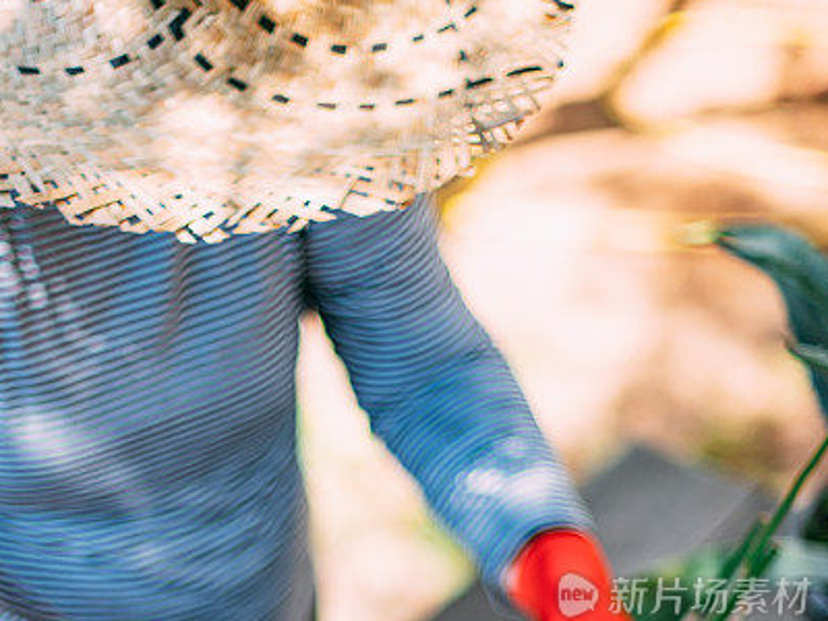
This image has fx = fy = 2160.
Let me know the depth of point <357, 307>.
1.31 meters
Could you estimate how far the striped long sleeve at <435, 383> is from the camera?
1.35 meters
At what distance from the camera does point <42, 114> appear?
1.00 meters
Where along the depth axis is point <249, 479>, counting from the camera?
1.35 meters
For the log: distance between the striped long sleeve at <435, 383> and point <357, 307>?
0.08 meters
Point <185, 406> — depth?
1.25 meters
